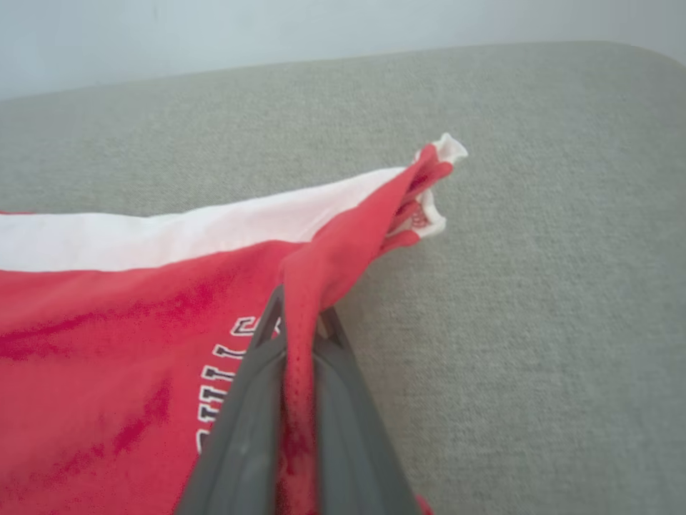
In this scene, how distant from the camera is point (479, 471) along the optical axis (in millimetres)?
121

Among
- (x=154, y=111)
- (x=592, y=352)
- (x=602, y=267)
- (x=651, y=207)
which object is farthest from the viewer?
(x=154, y=111)

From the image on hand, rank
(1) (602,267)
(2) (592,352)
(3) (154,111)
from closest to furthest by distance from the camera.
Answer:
(2) (592,352) → (1) (602,267) → (3) (154,111)

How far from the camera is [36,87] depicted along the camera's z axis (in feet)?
1.465

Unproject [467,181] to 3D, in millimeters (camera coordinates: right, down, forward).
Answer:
(67, -41, 200)

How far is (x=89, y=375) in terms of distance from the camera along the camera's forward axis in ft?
0.459

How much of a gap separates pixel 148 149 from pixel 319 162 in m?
0.121

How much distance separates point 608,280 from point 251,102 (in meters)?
0.245

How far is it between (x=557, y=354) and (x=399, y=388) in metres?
0.065

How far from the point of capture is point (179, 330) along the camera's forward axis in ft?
0.487

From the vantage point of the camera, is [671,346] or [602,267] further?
[602,267]

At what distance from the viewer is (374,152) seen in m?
0.217

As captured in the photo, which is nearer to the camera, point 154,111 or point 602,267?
point 602,267

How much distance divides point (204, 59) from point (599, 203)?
445 millimetres

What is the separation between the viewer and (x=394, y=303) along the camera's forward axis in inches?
6.18

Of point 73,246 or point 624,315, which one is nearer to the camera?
point 624,315

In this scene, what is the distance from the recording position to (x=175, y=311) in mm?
151

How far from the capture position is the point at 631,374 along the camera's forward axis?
0.454ft

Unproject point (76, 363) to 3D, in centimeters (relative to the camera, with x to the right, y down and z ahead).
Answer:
(-12.0, 4.7, 14.3)

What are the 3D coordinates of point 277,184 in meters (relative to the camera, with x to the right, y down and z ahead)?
(-0.038, -0.042, 0.203)

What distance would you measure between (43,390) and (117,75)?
1.490 ft

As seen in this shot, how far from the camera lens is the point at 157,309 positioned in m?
0.150

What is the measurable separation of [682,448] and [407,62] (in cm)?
28.6
